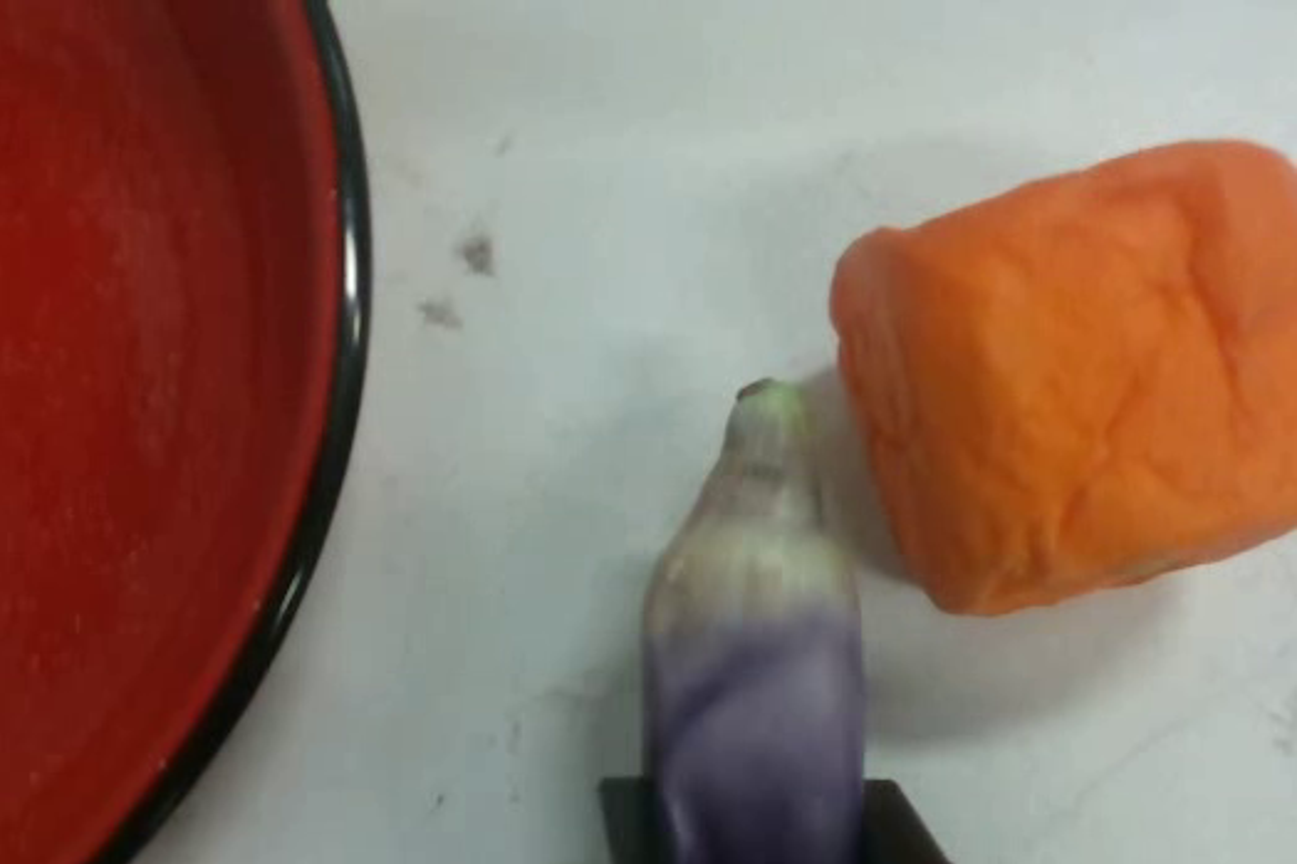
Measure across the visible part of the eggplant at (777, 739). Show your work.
Actual span ≈ 2.4 cm
Edge pixels: (645, 746), (862, 735)
Span in pixels = sqrt((862 - 645)^2 + (746 - 735)^2) = 217 px
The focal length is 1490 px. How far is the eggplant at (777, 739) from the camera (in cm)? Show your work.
Depth = focal length * actual span / span in pixels = 1490 * 2.4 / 217 = 16.5 cm
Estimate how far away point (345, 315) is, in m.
0.217
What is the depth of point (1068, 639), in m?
0.211
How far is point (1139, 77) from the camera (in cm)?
22.0
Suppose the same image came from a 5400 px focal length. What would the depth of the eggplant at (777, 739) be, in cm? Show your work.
Depth = focal length * actual span / span in pixels = 5400 * 2.4 / 217 = 59.7 cm
